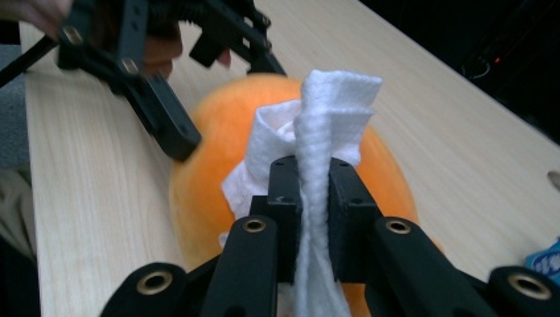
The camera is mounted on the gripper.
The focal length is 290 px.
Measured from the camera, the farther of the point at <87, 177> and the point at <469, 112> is the point at <469, 112>.
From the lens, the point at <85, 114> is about 0.251 metres away.
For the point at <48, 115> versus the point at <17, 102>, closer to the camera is the point at <48, 115>.
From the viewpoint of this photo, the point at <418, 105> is 0.397 metres away.
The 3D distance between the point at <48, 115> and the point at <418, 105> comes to 0.420 metres.
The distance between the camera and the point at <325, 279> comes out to 0.080 metres.
